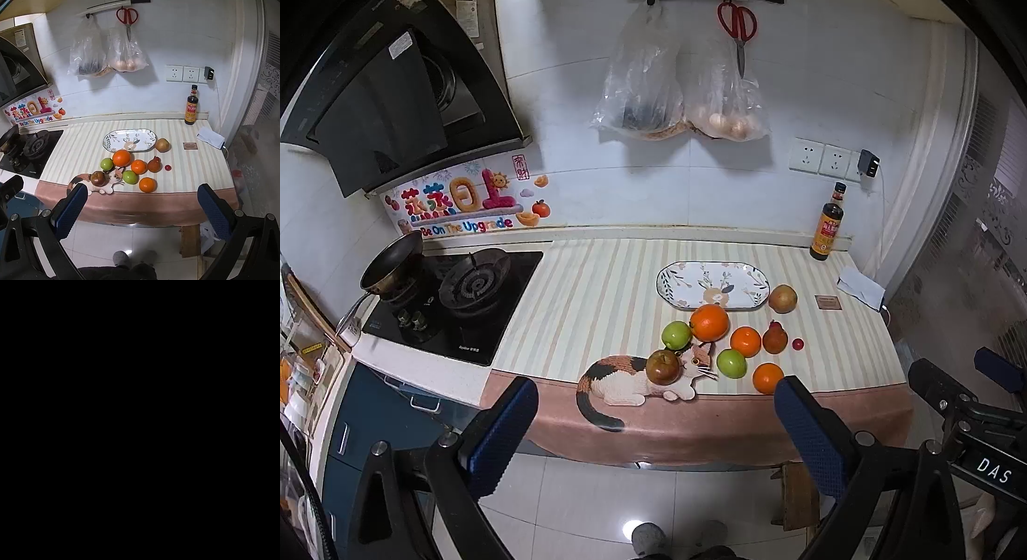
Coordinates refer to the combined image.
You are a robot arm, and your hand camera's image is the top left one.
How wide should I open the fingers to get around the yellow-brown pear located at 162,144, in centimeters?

About 7.1 centimeters

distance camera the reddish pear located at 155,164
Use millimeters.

About 553 millimeters

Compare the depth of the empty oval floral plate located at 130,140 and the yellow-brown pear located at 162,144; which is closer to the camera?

The yellow-brown pear

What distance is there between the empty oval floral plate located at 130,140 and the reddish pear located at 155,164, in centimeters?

About 22.8 centimeters

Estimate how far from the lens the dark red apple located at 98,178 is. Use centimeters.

About 51.3 centimeters

